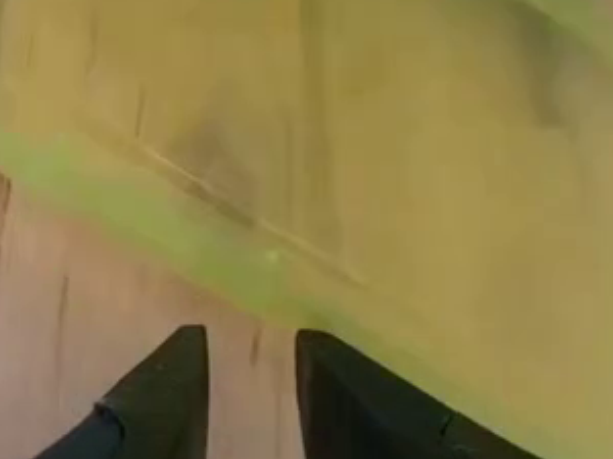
[request] How far off is pixel (x=460, y=345) from whoever took this picture?
[reply] Approximately 16 cm.
[request] the depth at pixel (x=475, y=396)?
[reply] Approximately 16 cm.
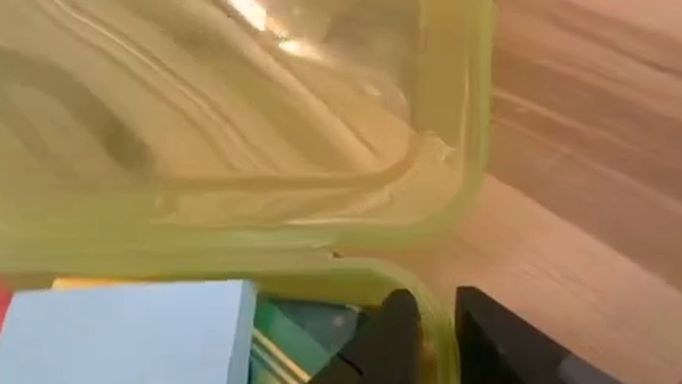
[request] How far off is pixel (x=287, y=194) from whoever took this picture?
[reply] Approximately 17 cm.
[request] the depth at pixel (x=652, y=242)?
[reply] Approximately 12 cm.
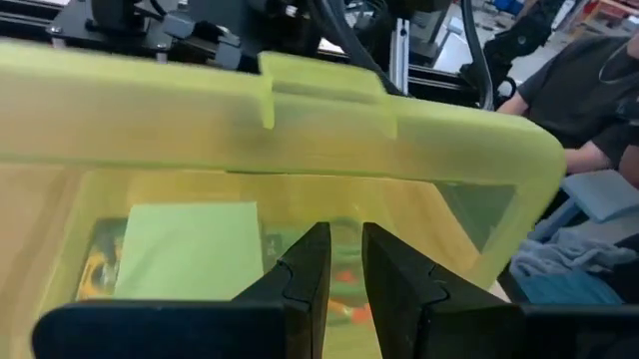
[request] How far off is pixel (x=376, y=242) from whoever took this picture?
[reply] Approximately 9 cm.
[request] the depth at pixel (x=536, y=88)?
[reply] Approximately 111 cm.
